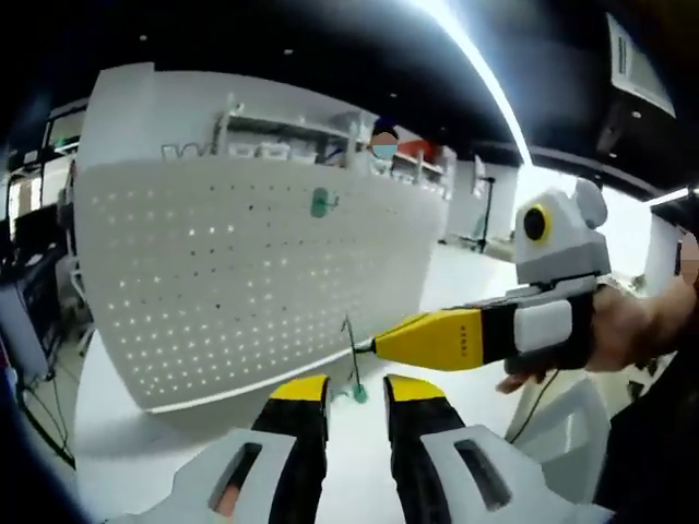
**Give the range difference of the spot at pixel (334,311) relative to the white pegboard mounting plate at pixel (240,284). In centimeters, please. Leave out the unit.**
13.9

**I want the depth gap: how far behind the spot at pixel (330,233) is the spot at pixel (480,153) (centimeters)? Leave out the unit.**
404.4

**Is it more than 150 cm from the camera to the spot at pixel (523,123)?**
yes

**If I drew a straight line from the spot at pixel (431,325) to the white pegboard mounting plate at pixel (240,284), how long would it be (centimeters)? Leave out the unit.**
26.6

**Depth reading at the spot at pixel (332,142) (centimeters)? Leave out the unit.**
289.6

